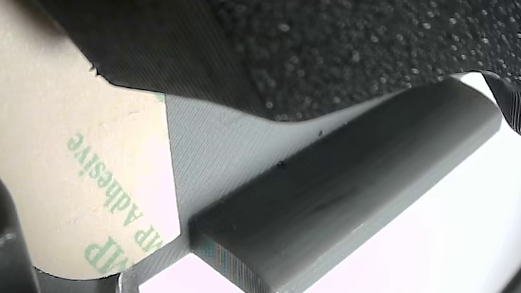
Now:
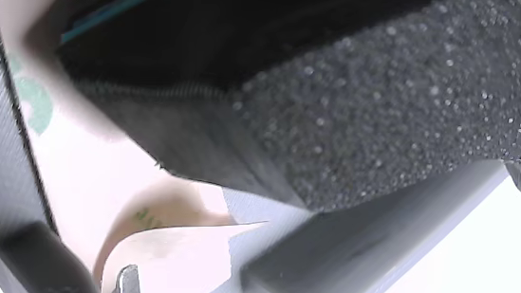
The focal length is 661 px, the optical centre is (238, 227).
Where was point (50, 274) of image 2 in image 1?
out of view
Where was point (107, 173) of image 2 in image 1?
[39, 87]
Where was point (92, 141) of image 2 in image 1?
[24, 48]
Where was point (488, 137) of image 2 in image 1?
[485, 40]
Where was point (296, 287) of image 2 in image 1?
[251, 241]
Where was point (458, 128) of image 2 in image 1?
[452, 20]
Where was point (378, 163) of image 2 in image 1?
[355, 57]
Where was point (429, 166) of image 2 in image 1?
[415, 70]
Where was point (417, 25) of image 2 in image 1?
out of view
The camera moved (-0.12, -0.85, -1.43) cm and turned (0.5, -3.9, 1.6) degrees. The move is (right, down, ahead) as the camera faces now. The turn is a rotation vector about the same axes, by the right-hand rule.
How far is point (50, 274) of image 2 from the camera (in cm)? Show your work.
In image 1: out of view, so can't triangulate
Depth ≈ 8.0 cm
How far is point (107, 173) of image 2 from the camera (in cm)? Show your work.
In image 1: (39, 87)
Lens distortion: too large to triangulate
Depth ≈ 9.3 cm
